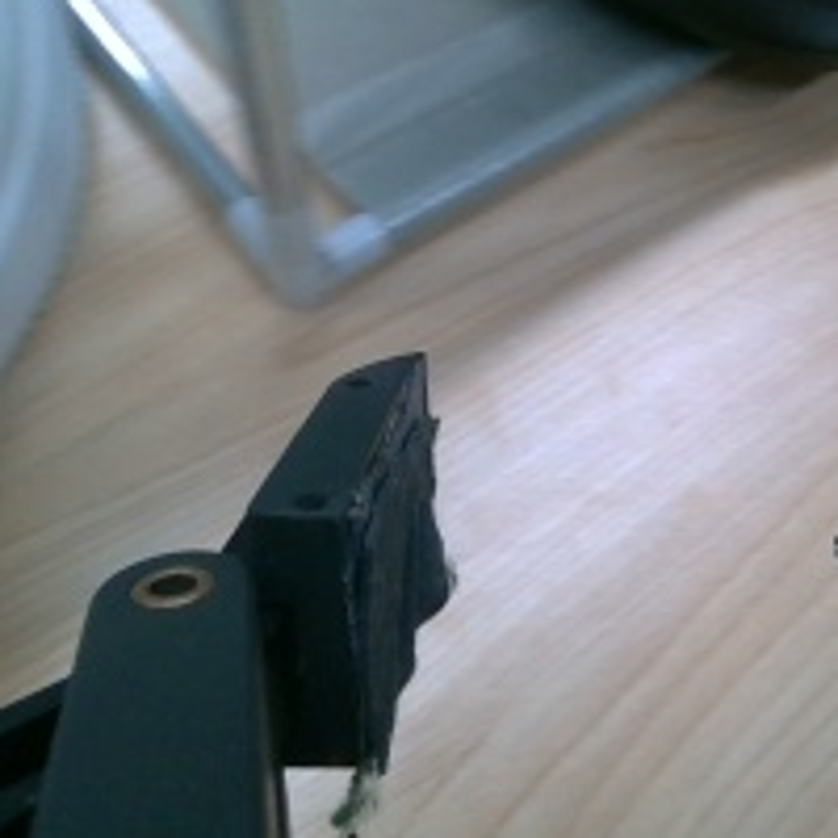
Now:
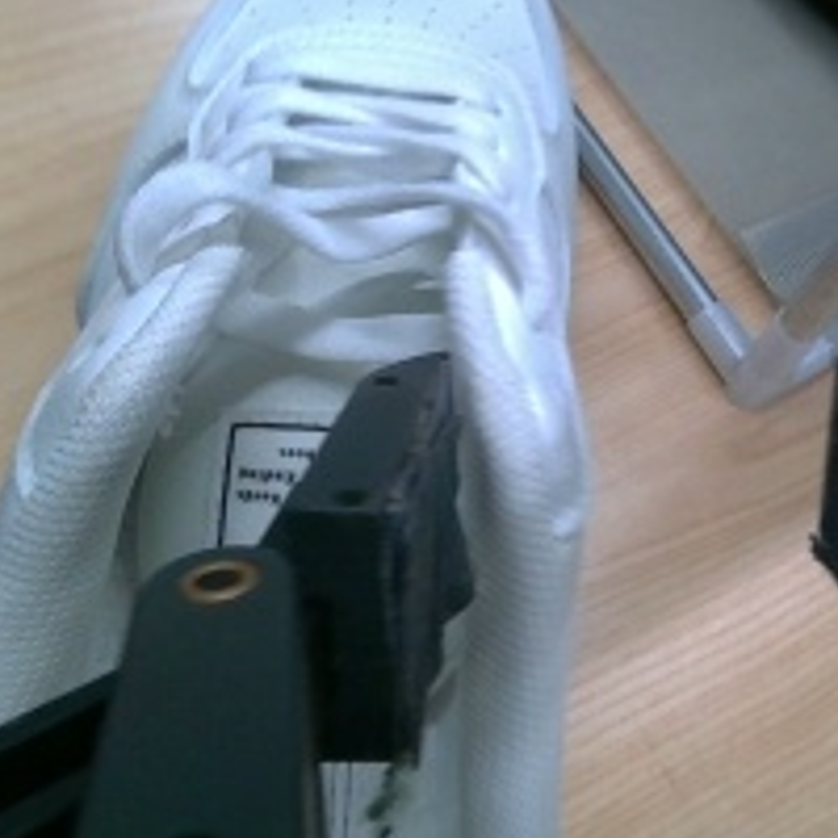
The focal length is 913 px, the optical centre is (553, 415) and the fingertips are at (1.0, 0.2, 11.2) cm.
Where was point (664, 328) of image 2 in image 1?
[208, 237]
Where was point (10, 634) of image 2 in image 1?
out of view
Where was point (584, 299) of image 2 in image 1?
[106, 219]
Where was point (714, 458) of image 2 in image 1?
[259, 366]
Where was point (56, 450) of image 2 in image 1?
out of view
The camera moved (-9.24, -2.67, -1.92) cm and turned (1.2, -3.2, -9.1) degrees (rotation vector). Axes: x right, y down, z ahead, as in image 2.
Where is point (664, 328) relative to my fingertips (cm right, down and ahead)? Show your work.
Match in image 1: (208, 237)
Lens distortion: small
With the camera's turn undone = (208, 237) rotated by (-1.2, 3.2, 9.1) degrees = (296, 213)
Parallax in x = 296 − 664 = -368 px
Pixels from centre = 296 − 553 = -257 px
Depth = (focal length × move right − pixels from centre × move ahead) / parallax = (913 × (-9.24) − (-257) × (-1.92)) / (-368) = (-8436.12 − 493.44) / (-368) = -8929.56 / (-368) = 24.3 cm
Right of the camera = (x − centre x) × depth / focal length = (664 − 553) × 24.3 / 913 = 3.0 cm
Down from the camera = (y − centre y) × depth / focal length = (328 − 415) × 24.3 / 913 = -2.3 cm
Offset = (right, down, depth) − fingertips = (3.0, -2.3, 24.3) − (1.0, 0.2, 11.2) = (2.0, -2.5, 13.1) cm
If I closed now, would that point be between the fingertips? no
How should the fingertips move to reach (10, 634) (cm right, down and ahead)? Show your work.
Match in image 1: out of view, so can't triangulate
Depth ≈ 11.7 cm
Right of the camera = (x − centre x) × depth / focal length = (10 − 553) × 11.7 / 913 = -7.0 cm
Down from the camera = (y − centre y) × depth / focal length = (634 − 415) × 11.7 / 913 = 2.8 cm
Offset = (right, down, depth) − fingertips = (-7.0, 2.8, 11.7) − (1.0, 0.2, 11.2) = (-8.0, 2.6, 0.5) cm
If I closed now, would that point be between the fingertips? no
